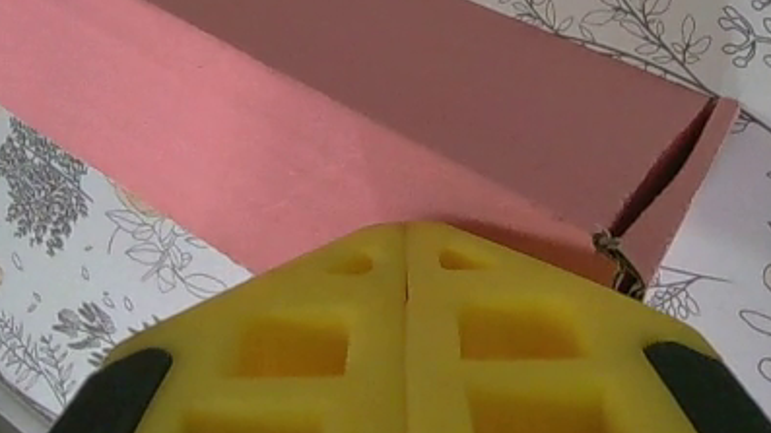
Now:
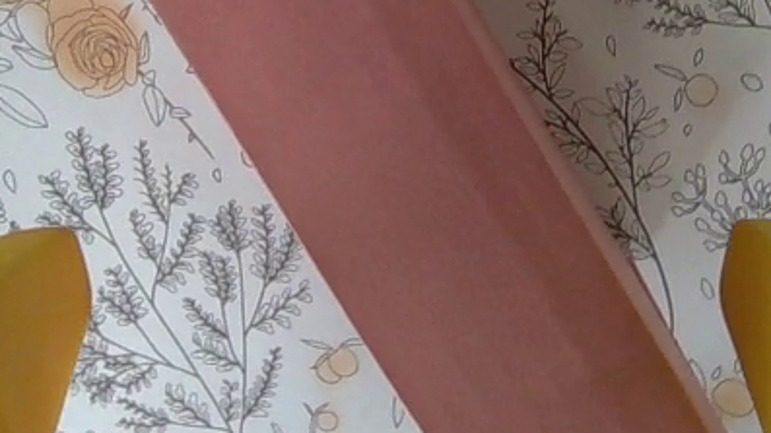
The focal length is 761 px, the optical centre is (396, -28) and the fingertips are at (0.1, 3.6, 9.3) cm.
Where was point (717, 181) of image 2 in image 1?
[754, 11]
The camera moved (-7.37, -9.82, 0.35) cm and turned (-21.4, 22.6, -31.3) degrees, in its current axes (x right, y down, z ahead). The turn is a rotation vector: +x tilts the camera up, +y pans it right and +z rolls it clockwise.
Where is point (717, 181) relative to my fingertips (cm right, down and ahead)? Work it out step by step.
Same point in image 1: (754, 11)
Lens distortion: small
Without the rotation = (754, 11) rotated by (21.4, -22.6, 31.3) degrees = (452, -168)
Shift in y = -168 - 181 = -349 px
Pixels from centre = -168 - (-28) = -140 px
Depth = (focal length * move down - pixels from centre * move ahead) / shift = (761 * (-9.82) - (-140) * 0.35) / (-349) = (-7473.02 - (-49)) / (-349) = -7424.02 / (-349) = 21.3 cm
Right of the camera = (x - centre x) * depth / focal length = (717 - 396) * 21.3 / 761 = 9.0 cm
Down from the camera = (y - centre y) * depth / focal length = (181 - (-28)) * 21.3 / 761 = 5.8 cm
Offset = (right, down, depth) - fingertips = (9.0, 5.8, 21.3) - (0.1, 3.6, 9.3) = (8.9, 2.2, 12.0) cm
Is that point where the fingertips would close? no
